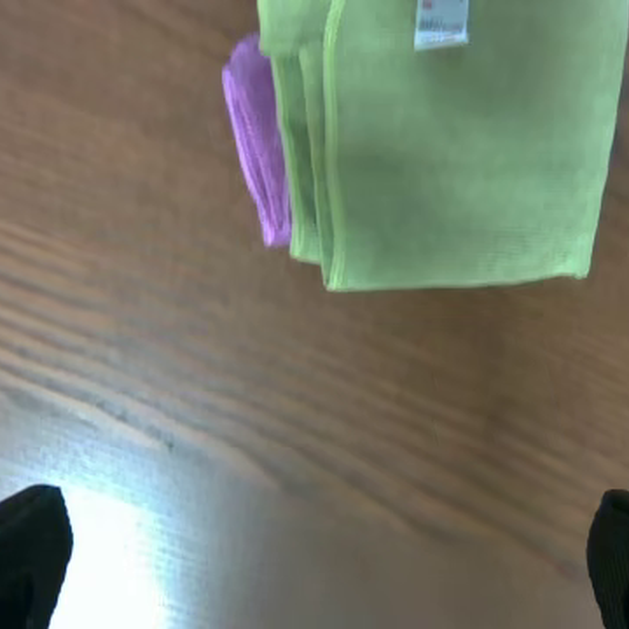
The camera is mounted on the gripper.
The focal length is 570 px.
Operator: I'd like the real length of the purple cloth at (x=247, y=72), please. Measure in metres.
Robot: It measures roughly 0.092 metres.
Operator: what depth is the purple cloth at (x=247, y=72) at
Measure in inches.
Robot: 9.6 inches from the camera.
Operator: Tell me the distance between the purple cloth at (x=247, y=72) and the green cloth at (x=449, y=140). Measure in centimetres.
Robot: I'd say 9.2 centimetres.
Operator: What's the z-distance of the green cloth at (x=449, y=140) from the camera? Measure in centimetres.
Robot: Its depth is about 24.3 centimetres.
